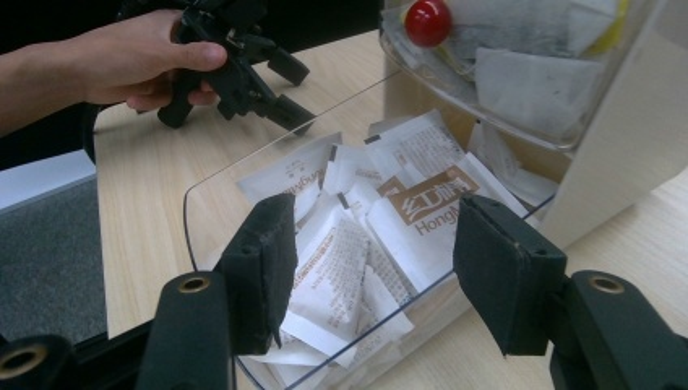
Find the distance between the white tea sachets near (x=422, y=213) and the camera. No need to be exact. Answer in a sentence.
In camera coordinates, the white tea sachets near (x=422, y=213) have a depth of 17 centimetres.
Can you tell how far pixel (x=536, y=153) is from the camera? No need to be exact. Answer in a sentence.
The depth at pixel (x=536, y=153) is 17 centimetres.
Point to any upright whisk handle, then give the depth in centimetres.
I can't see the upright whisk handle here.
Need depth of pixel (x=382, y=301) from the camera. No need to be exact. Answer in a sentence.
Measured from the camera, pixel (x=382, y=301) is 16 centimetres away.
